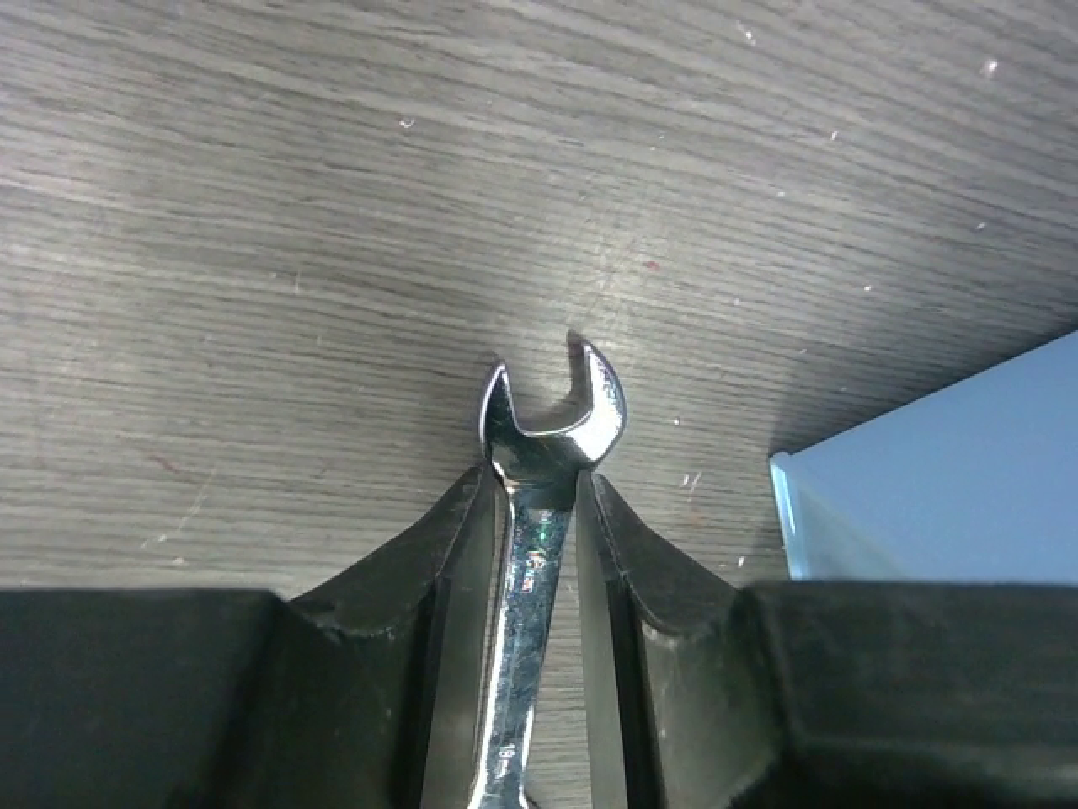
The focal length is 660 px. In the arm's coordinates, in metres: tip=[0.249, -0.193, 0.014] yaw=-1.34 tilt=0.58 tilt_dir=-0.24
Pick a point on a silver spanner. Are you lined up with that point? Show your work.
Silver spanner: pixel (536, 464)
Spot straight below the gripper: (527, 478)
Offset right in the picture ~ 0.002 m
Offset up in the picture ~ 0.003 m
Picture right, in the arm's axes = (cos(yaw), sin(yaw)) = (cos(-1.34), sin(-1.34)) = (0.229, -0.973)
Picture up, in the arm's axes = (-sin(yaw), cos(yaw)) = (0.973, 0.229)
Move = offset right * picture right + offset up * picture up = 0.002 * (0.229, -0.973) + 0.003 * (0.973, 0.229) = (0.003, -0.001) m
Goal = tip + move = (0.249, -0.193) + (0.003, -0.001) = (0.252, -0.194) m
Length of the move = sqrt(0.003**2 + (-0.001)**2) = 0.003 m
Lined up (within 0.02 m)? 0.003 < 0.02, so yes
